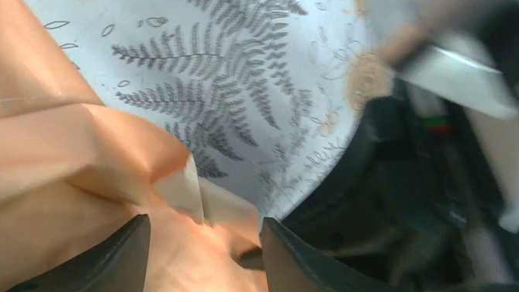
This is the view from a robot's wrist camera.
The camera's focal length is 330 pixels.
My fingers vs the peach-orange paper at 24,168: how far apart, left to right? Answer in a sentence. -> Taken left-right from the claw, the peach-orange paper at 24,168 is located 6 cm to the left.
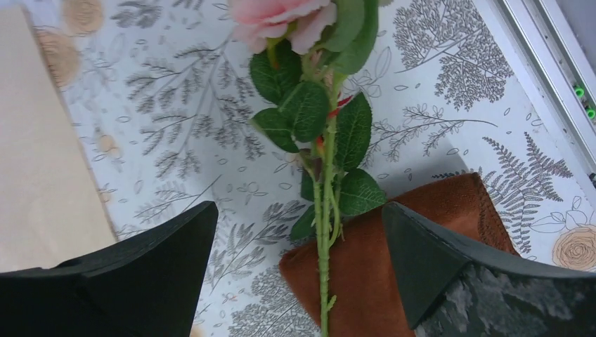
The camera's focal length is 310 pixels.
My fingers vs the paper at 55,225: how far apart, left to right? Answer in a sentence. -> Taken left-right from the claw, the paper at 55,225 is located 20 cm to the left.
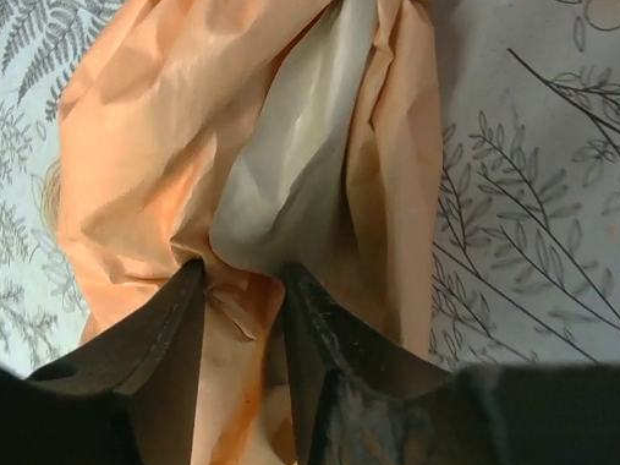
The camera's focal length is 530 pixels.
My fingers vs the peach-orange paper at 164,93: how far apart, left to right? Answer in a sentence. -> Taken left-right from the claw, the peach-orange paper at 164,93 is located 2 cm to the left.
